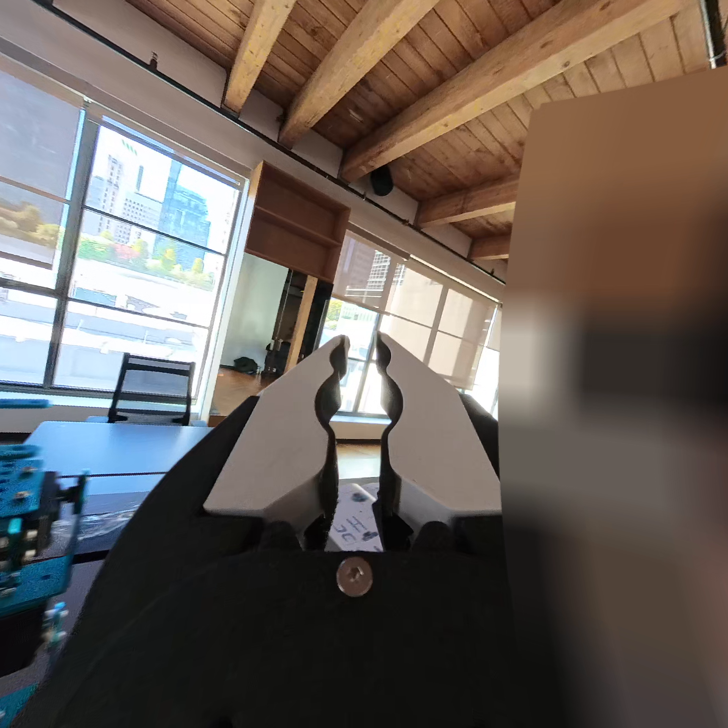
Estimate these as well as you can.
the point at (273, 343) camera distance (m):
3.09
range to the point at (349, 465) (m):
3.59
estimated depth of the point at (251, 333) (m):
3.00
